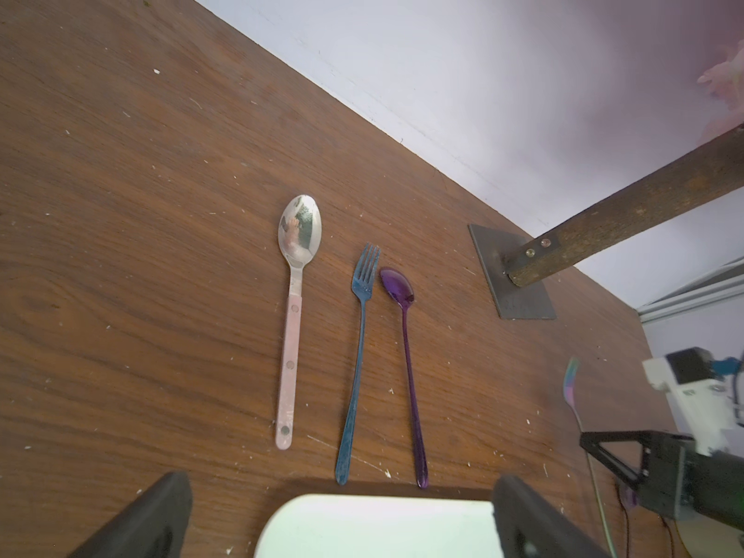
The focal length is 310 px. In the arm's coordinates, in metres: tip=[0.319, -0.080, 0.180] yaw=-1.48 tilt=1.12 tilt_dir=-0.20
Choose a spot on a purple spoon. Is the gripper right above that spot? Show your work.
Purple spoon: at (398, 287)
Where the gripper would land: (220, 502)
Error right in the image ≈ 0.151 m
Error up in the image ≈ 0.196 m
Image right, in the arm's axes = (cos(yaw), sin(yaw)) = (cos(-1.48), sin(-1.48)) = (0.091, -0.996)
Image up, in the arm's axes = (-sin(yaw), cos(yaw)) = (0.996, 0.091)
Move = error right × image right + error up × image up = 0.151 × (0.091, -0.996) + 0.196 × (0.996, 0.091) = (0.209, -0.133) m
Goal = tip + move = (0.319, -0.080) + (0.209, -0.133) = (0.528, -0.213) m
Length of the move = √(0.209² + (-0.133)²) = 0.248 m
Lined up (within 0.02 m)? 0.248 ≥ 0.02, so no
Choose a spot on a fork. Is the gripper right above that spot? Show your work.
Fork: at (364, 274)
Where the gripper would land: (220, 502)
Error right in the image ≈ 0.111 m
Error up in the image ≈ 0.205 m
Image right, in the arm's axes = (cos(yaw), sin(yaw)) = (cos(-1.48), sin(-1.48)) = (0.091, -0.996)
Image up, in the arm's axes = (-sin(yaw), cos(yaw)) = (0.996, 0.091)
Move = error right × image right + error up × image up = 0.111 × (0.091, -0.996) + 0.205 × (0.996, 0.091) = (0.214, -0.092) m
Goal = tip + move = (0.319, -0.080) + (0.214, -0.092) = (0.533, -0.172) m
Length of the move = √(0.214² + (-0.092)²) = 0.233 m
Lined up (within 0.02 m)? 0.233 ≥ 0.02, so no
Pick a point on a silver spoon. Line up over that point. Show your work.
Silver spoon: at (299, 223)
Where the gripper would land: (220, 502)
Error right in the image ≈ 0.023 m
Error up in the image ≈ 0.218 m
Image right, in the arm's axes = (cos(yaw), sin(yaw)) = (cos(-1.48), sin(-1.48)) = (0.091, -0.996)
Image up, in the arm's axes = (-sin(yaw), cos(yaw)) = (0.996, 0.091)
Move = error right × image right + error up × image up = 0.023 × (0.091, -0.996) + 0.218 × (0.996, 0.091) = (0.219, -0.003) m
Goal = tip + move = (0.319, -0.080) + (0.219, -0.003) = (0.538, -0.083) m
Length of the move = √(0.219² + (-0.003)²) = 0.219 m
Lined up before moving (within 0.02 m)? 0.219 ≥ 0.02, so no
